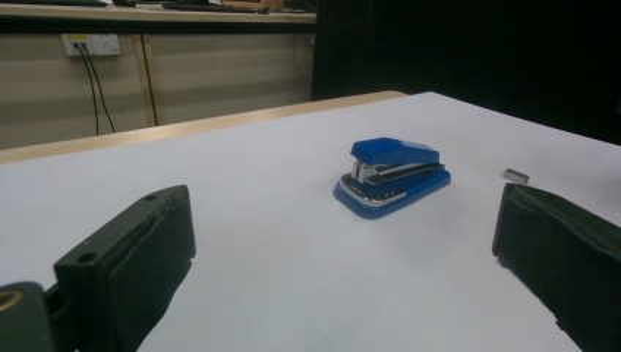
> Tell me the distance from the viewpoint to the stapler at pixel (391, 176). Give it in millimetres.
303
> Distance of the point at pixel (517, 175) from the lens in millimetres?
366
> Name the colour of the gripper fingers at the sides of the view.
Black or very dark grey
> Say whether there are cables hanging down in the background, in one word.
Yes
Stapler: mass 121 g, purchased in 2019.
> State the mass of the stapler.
121 g
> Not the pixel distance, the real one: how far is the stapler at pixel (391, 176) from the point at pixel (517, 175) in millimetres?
175
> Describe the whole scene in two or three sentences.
A blue stapler sits on a white tabletop, with a small grey metallic item to its right. Two dark gripper fingers reach in from the left and right edges. Behind the table are a beige panelled surface with a socket and black cables, and a dark area on the right.
